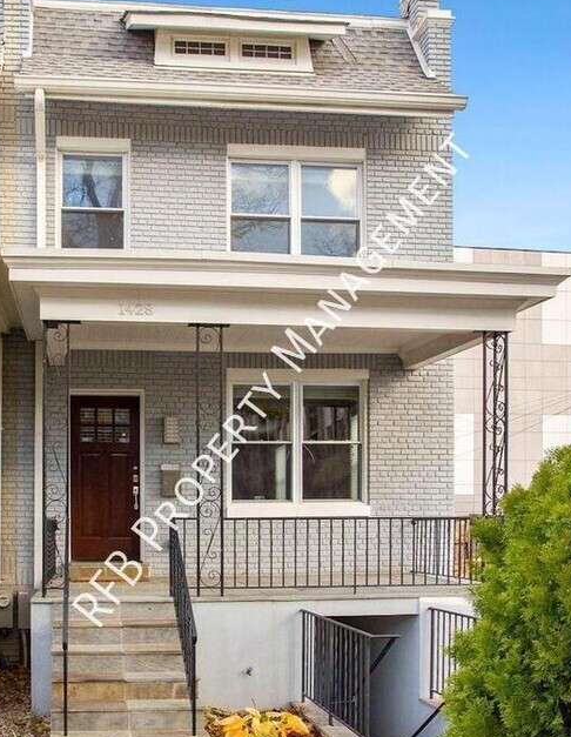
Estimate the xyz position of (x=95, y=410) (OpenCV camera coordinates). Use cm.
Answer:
(-252, 56, 1357)

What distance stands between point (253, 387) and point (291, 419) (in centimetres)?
69

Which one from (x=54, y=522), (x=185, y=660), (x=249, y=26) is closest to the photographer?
(x=185, y=660)

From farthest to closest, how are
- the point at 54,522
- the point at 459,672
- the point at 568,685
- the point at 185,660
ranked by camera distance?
the point at 54,522 > the point at 185,660 > the point at 459,672 > the point at 568,685

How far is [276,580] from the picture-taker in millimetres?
12369

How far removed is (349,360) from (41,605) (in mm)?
5475

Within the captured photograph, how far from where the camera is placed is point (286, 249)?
1381cm

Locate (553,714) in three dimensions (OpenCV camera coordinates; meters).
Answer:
(0.80, 1.02, 3.03)

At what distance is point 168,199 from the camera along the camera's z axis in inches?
534

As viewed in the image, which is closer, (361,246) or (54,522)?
(54,522)

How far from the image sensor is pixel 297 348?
43.3 ft

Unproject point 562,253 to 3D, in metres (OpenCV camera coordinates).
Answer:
(12.79, -5.32, 47.50)

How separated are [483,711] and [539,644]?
0.41 m

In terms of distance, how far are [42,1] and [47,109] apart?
7.22 ft

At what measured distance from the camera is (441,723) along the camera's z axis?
10.3m

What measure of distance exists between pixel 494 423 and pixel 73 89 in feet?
21.7

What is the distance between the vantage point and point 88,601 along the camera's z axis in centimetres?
1089

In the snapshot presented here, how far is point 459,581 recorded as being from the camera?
39.6ft

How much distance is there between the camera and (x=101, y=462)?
13.5 meters

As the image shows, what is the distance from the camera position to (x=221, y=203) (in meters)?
13.7

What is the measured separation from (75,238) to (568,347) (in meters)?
38.2

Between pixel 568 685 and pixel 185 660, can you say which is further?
pixel 185 660

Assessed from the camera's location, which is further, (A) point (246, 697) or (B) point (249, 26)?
(B) point (249, 26)
